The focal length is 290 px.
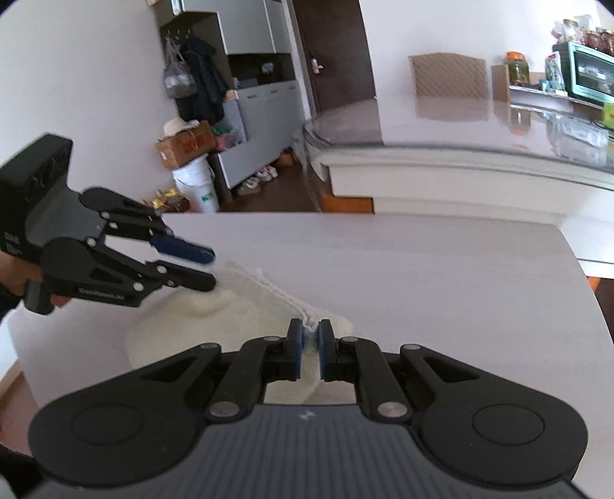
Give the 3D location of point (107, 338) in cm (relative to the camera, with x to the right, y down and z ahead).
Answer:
(-21.3, 8.4, 24.0)

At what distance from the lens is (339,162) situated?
315 millimetres

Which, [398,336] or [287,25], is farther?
[287,25]

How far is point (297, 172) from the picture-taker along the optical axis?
2633 millimetres

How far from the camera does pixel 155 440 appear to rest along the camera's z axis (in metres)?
0.042

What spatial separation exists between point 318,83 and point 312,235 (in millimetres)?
3394

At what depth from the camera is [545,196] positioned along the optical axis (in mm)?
229

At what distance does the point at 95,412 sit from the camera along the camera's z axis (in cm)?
4.4

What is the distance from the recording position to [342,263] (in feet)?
0.914

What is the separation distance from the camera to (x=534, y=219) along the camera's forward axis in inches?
10.16

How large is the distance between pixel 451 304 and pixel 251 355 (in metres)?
0.178

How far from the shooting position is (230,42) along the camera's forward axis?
1894 millimetres

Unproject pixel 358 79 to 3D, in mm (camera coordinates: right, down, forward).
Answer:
(588, -2053, 2759)

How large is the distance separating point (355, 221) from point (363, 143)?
96 mm

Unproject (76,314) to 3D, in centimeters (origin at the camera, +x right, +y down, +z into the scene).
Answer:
(-31.1, 7.5, 28.4)

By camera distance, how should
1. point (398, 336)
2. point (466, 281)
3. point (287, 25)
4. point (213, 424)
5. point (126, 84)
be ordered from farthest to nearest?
point (287, 25) > point (126, 84) > point (466, 281) > point (398, 336) > point (213, 424)

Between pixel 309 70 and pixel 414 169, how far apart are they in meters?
3.423

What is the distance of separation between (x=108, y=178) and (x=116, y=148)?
0.721 feet

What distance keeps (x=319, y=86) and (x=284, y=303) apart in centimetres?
354.3

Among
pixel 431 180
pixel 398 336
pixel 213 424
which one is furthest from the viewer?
pixel 431 180

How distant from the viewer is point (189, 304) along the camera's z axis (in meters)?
0.222

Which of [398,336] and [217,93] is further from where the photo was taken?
[217,93]

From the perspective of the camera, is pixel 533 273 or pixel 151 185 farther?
pixel 151 185
